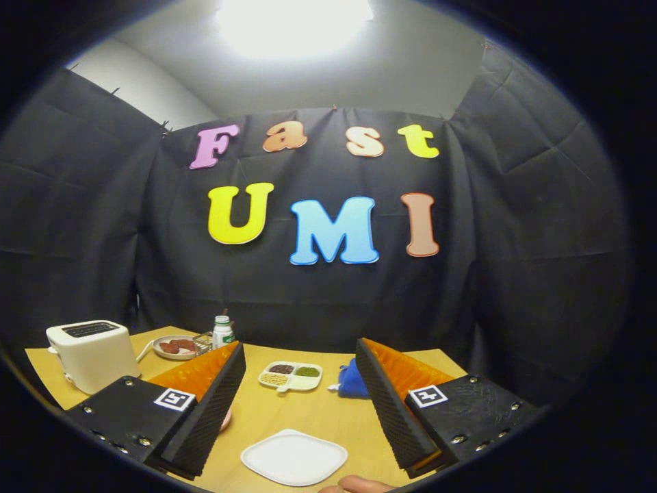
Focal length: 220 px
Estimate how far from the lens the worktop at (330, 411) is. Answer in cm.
33.3 centimetres.
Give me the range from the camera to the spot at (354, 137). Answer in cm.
87.4 centimetres.
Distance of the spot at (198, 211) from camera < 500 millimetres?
No.
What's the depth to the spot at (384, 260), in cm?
79.4 centimetres.
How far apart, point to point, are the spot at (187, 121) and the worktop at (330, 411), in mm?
2155 millimetres.
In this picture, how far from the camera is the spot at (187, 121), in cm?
123.6 centimetres.
